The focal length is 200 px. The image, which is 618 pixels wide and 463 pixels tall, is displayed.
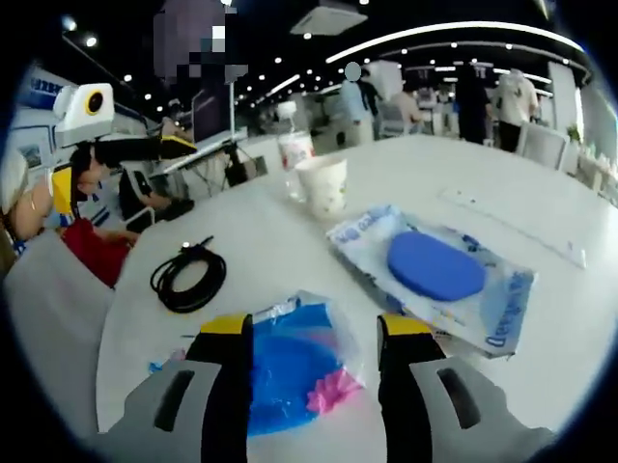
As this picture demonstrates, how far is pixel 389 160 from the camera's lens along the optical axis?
1.641 feet

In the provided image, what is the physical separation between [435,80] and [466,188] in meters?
3.164

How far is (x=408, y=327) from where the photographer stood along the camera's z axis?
0.273 feet

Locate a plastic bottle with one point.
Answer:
(294, 147)

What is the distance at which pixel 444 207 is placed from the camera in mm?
255

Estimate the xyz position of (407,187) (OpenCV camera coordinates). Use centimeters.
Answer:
(16.9, -7.2, 33.6)

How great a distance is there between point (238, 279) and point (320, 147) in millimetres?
4777

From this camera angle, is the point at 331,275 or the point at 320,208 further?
the point at 320,208

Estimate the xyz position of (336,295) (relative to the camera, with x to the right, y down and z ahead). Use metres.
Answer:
(0.021, 0.060, 0.172)

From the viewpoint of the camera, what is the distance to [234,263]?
240 mm

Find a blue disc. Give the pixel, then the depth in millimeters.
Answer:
(435, 266), 154 millimeters

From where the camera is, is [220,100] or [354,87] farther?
[354,87]

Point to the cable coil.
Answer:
[188, 280]

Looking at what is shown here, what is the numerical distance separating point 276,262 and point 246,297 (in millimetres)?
55

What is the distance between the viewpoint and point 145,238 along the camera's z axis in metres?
0.386

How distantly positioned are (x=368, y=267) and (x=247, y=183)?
0.468 m

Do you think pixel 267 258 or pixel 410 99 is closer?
pixel 267 258

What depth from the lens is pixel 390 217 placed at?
23.4 centimetres

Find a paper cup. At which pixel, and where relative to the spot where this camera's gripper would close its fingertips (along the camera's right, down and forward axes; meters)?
[322,185], offset (0.000, -0.107, 0.124)

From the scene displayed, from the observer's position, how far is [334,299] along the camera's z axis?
16.9 centimetres

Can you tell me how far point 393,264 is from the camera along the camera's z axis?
0.558ft
